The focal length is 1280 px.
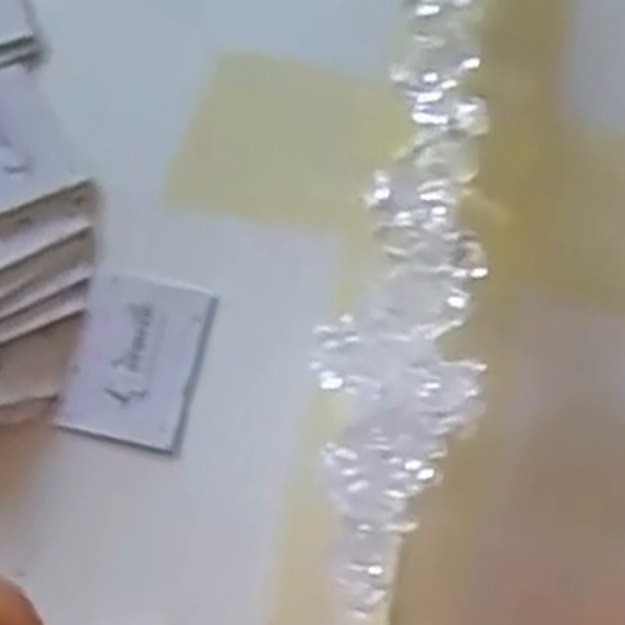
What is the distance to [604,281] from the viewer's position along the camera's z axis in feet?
1.019

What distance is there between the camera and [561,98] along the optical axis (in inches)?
13.14

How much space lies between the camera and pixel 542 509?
28.9 centimetres

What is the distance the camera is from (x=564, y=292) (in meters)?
0.308

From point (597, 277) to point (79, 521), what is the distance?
0.445 ft

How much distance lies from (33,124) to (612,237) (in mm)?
150

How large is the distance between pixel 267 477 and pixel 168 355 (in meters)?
0.040

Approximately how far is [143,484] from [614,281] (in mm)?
122

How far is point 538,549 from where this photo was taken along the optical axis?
28.6 cm

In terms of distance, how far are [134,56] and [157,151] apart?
3.1 cm

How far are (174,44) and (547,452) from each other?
0.148m

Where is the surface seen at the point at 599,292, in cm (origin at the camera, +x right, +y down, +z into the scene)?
(6.8, -0.4, 30.9)

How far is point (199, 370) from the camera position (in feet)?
1.014

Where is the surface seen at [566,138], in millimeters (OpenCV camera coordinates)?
(63, -42, 328)

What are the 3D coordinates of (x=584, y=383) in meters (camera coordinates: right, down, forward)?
(0.063, 0.017, 0.301)

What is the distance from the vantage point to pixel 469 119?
1.028ft

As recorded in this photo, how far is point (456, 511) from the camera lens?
0.286m

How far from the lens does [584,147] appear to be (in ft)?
1.074
